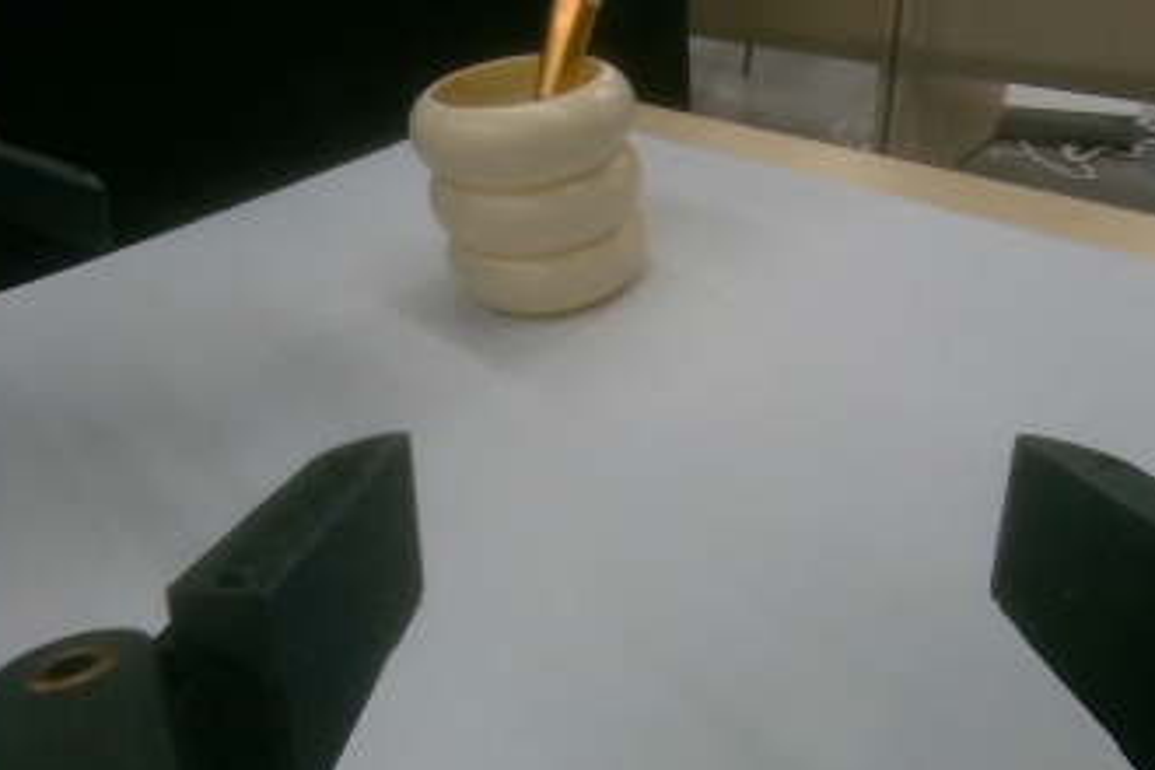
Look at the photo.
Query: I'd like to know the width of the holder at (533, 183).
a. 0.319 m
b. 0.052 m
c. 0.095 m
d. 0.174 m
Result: c. 0.095 m
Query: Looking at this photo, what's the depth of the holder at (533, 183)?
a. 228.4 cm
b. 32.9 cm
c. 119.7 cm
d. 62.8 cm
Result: b. 32.9 cm
